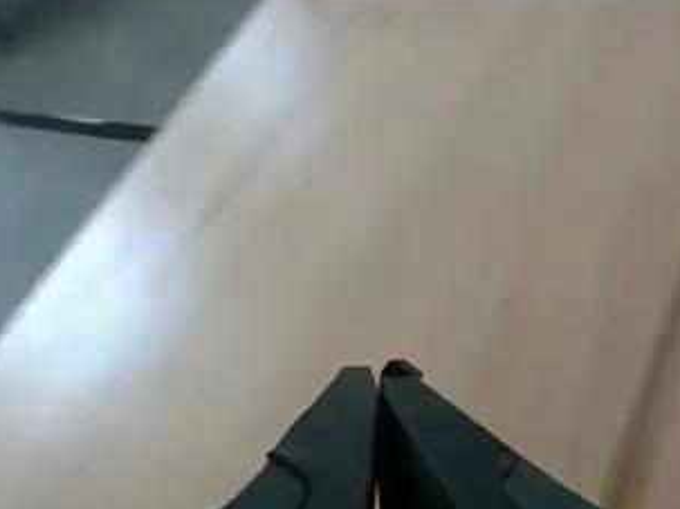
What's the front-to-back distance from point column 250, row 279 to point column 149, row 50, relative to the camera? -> about 2.175 metres
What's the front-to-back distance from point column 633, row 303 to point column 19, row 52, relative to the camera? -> about 2.637 metres
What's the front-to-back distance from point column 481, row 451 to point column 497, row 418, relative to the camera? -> about 0.081 metres
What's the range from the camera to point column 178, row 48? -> about 2.310 metres
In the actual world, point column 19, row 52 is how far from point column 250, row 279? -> about 2.967 metres
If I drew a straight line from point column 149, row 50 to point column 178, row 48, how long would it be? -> about 0.138 metres
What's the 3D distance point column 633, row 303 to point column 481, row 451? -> about 0.100 metres
